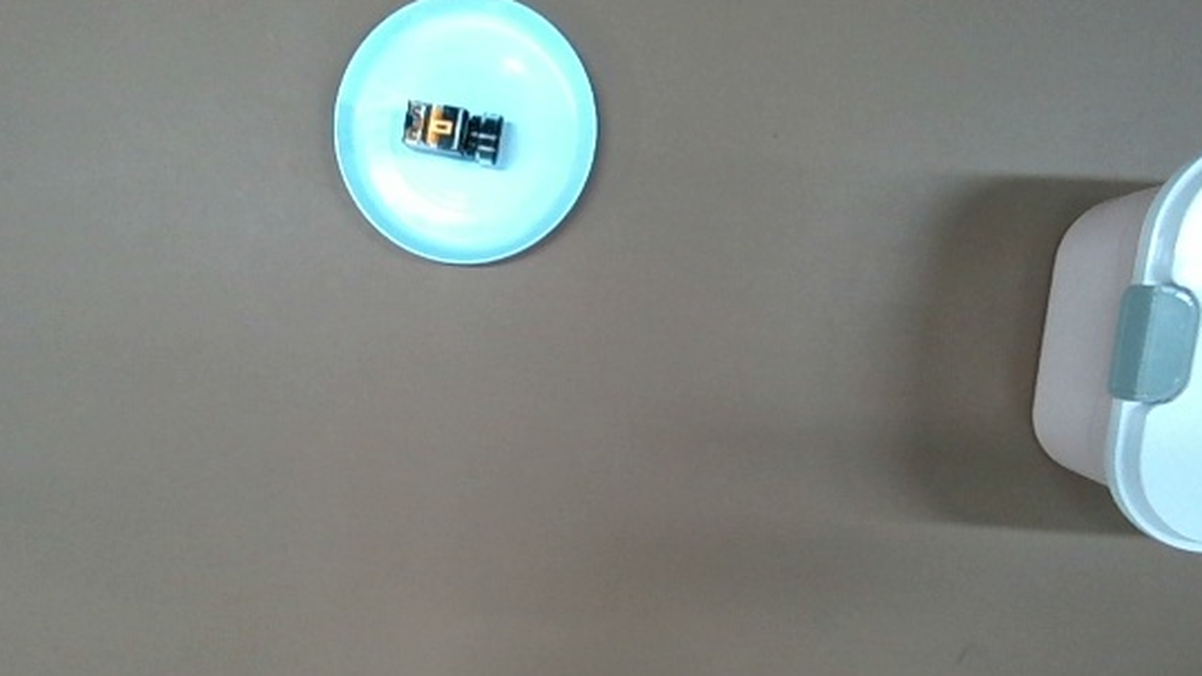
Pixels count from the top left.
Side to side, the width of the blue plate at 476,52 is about 18.4 centimetres.
